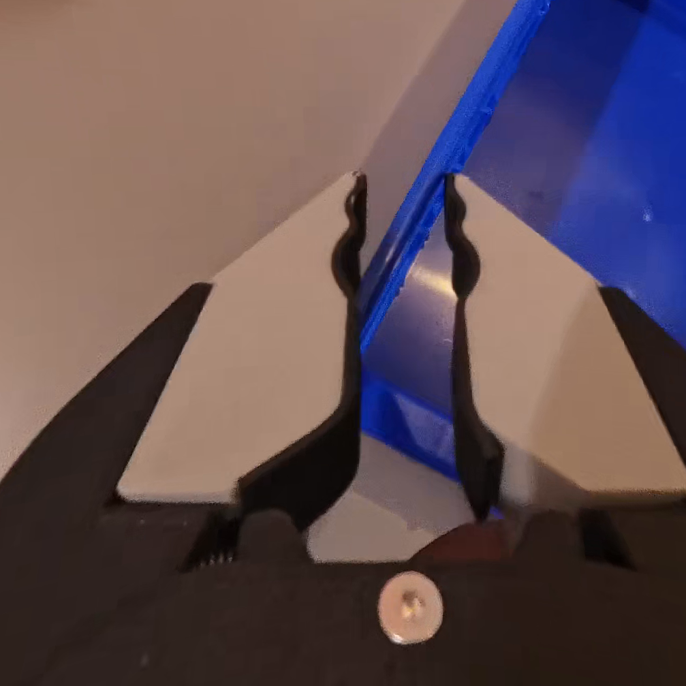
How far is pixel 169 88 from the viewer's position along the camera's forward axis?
0.742ft

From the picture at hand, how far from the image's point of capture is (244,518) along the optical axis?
68 millimetres

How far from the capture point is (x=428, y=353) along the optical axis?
0.728 feet

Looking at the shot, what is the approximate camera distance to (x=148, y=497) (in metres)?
0.07

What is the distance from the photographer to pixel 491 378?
78mm

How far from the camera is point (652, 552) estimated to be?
6.0 cm

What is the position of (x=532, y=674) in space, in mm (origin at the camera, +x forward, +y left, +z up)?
(51, -16, -27)

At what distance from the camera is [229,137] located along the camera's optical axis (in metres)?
0.23

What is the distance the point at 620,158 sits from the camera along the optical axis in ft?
0.79

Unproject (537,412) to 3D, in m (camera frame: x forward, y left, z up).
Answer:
(0.073, -0.026, -0.009)

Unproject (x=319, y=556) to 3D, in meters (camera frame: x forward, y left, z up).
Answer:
(0.213, 0.006, -0.071)

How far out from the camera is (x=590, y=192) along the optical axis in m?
0.24
